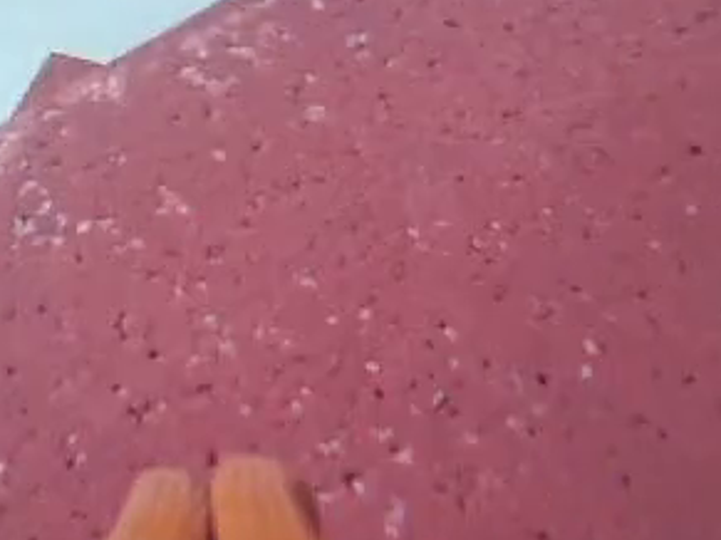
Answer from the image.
Input: How far is the point at (87, 11) from where the picture was taken in inches?
Output: Around 13.1 inches.
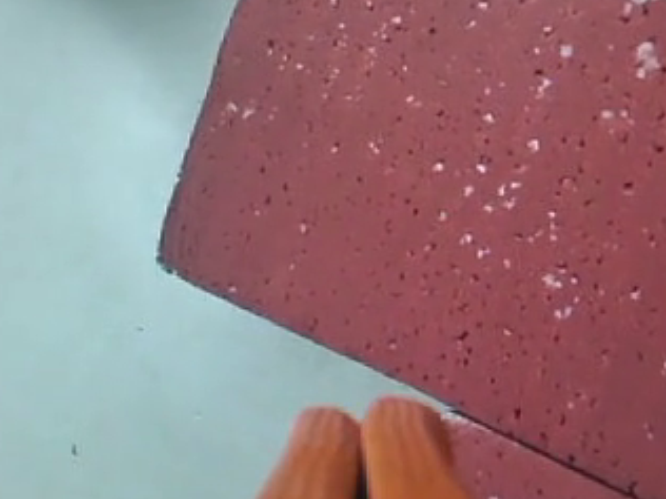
Input: How far is the point at (296, 384) from where the picture was taken in inches?
Output: Around 14.2 inches.
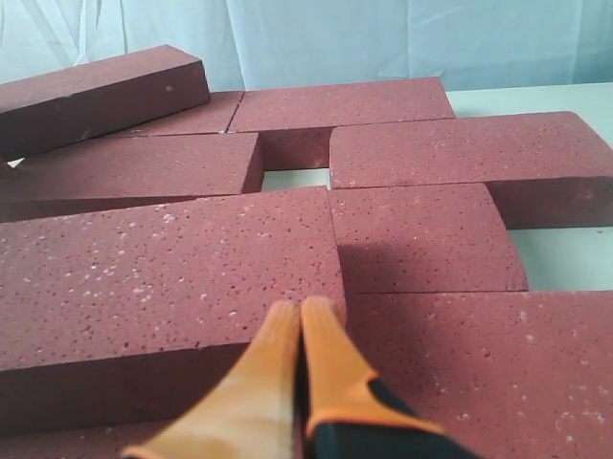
Input: How far is the point at (251, 312) from where the picture was taken in inches?
Output: Around 8.7 inches.
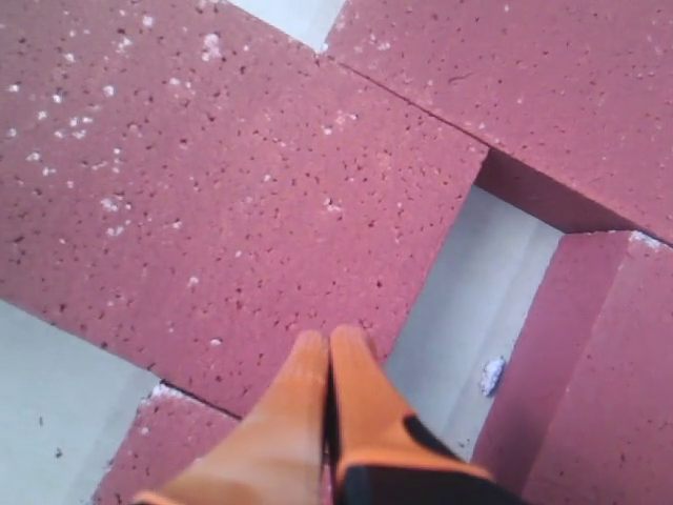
Input: How far is the point at (263, 25) from where the picture was taken in inches?
Output: Around 6.8 inches.
